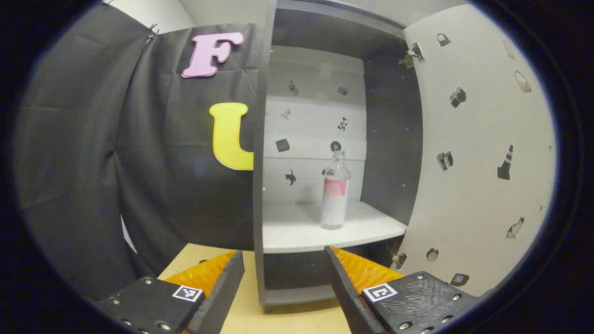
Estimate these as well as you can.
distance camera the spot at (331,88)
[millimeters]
roughly 594mm

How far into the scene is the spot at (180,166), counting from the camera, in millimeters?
roughly 694mm

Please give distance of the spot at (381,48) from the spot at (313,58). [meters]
roughly 0.26m

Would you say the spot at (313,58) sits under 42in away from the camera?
yes

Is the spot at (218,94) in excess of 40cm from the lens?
yes

